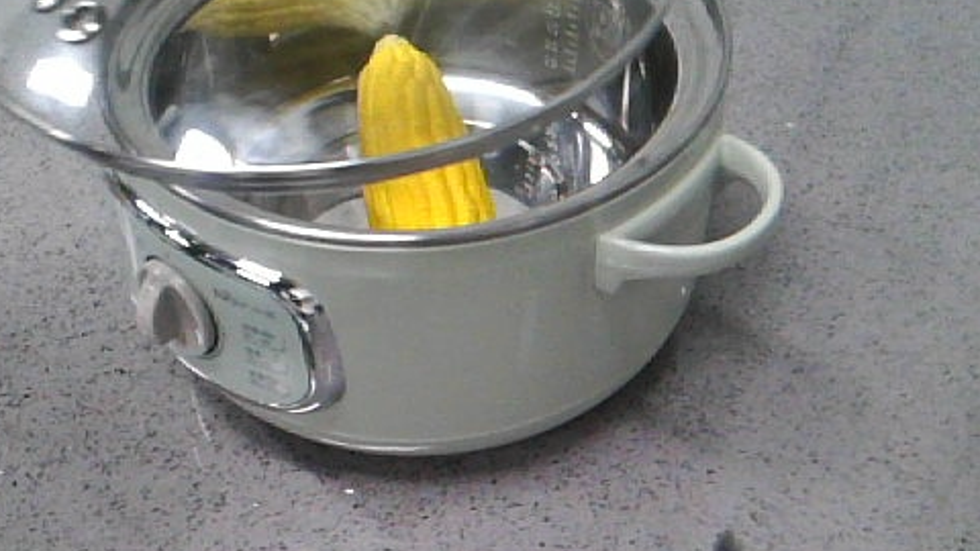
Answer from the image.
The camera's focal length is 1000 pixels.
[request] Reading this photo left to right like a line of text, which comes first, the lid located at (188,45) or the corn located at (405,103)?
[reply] the lid
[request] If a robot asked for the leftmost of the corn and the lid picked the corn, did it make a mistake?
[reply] yes
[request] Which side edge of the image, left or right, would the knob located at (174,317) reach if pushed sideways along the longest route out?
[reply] right
